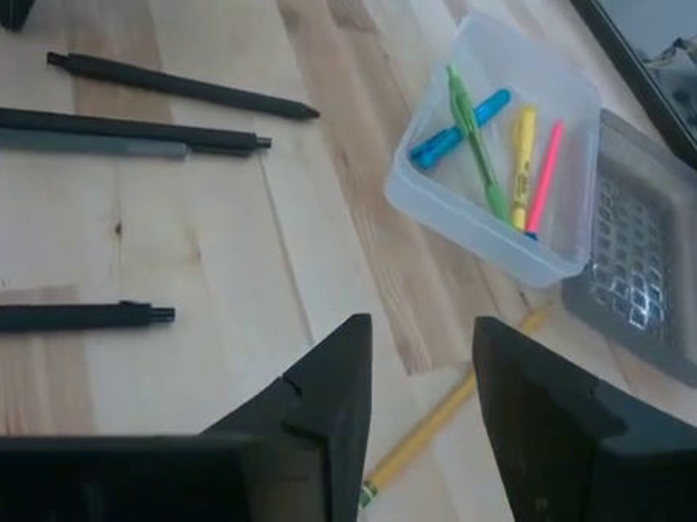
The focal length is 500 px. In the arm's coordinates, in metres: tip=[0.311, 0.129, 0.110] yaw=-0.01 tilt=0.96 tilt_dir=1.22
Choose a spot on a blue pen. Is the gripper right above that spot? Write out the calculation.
Blue pen: at (443, 143)
Spot straight below the gripper: (270, 432)
Gap right in the picture: about 0.093 m
Gap up in the picture: about 0.189 m
Picture right, in the arm's axes = (cos(yaw), sin(yaw)) = (cos(-0.01), sin(-0.01)) = (1.000, -0.010)
Picture up, in the arm's axes = (-sin(yaw), cos(yaw)) = (0.010, 1.000)
Move = gap right * picture right + gap up * picture up = 0.093 * (1.000, -0.010) + 0.189 * (0.010, 1.000) = (0.095, 0.188) m
New position = tip + move = (0.311, 0.129) + (0.095, 0.188) = (0.406, 0.317) m
Distance to move = sqrt(0.095^2 + 0.188^2) = 0.211 m
Lined up (within 0.02 m)? 0.211 >= 0.02, so no
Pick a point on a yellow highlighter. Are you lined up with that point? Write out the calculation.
Yellow highlighter: at (525, 130)
Spot straight below the gripper: (270, 432)
Gap right in the picture: about 0.174 m
Gap up in the picture: about 0.238 m
Picture right, in the arm's axes = (cos(yaw), sin(yaw)) = (cos(-0.01), sin(-0.01)) = (1.000, -0.010)
Picture up, in the arm's axes = (-sin(yaw), cos(yaw)) = (0.010, 1.000)
Move = gap right * picture right + gap up * picture up = 0.174 * (1.000, -0.010) + 0.238 * (0.010, 1.000) = (0.176, 0.236) m
New position = tip + move = (0.311, 0.129) + (0.176, 0.236) = (0.487, 0.365) m
Distance to move = sqrt(0.176^2 + 0.236^2) = 0.294 m
Lined up (within 0.02 m)? 0.294 >= 0.02, so no
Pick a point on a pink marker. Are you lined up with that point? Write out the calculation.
Pink marker: at (546, 177)
Spot straight below the gripper: (270, 432)
Gap right in the picture: about 0.187 m
Gap up in the picture: about 0.195 m
Picture right, in the arm's axes = (cos(yaw), sin(yaw)) = (cos(-0.01), sin(-0.01)) = (1.000, -0.010)
Picture up, in the arm's axes = (-sin(yaw), cos(yaw)) = (0.010, 1.000)
Move = gap right * picture right + gap up * picture up = 0.187 * (1.000, -0.010) + 0.195 * (0.010, 1.000) = (0.189, 0.193) m
New position = tip + move = (0.311, 0.129) + (0.189, 0.193) = (0.500, 0.322) m
Distance to move = sqrt(0.189^2 + 0.193^2) = 0.270 m
Lined up (within 0.02 m)? 0.270 >= 0.02, so no
